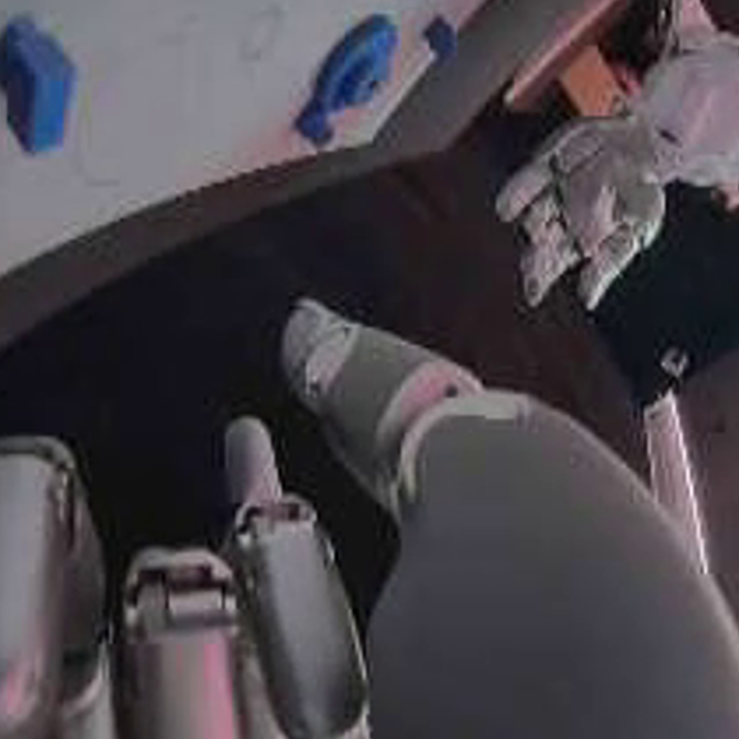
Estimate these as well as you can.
Quick one: depth of pixel <730, 374>? Give it in centimetres.
249.0
Give the 3D distance separating pixel <730, 374> and pixel <170, 128>. Give it in centimetres.
326.8
Measure pixel <723, 476> to pixel <571, 156>, straight line. Give it in centimetres.
239.5
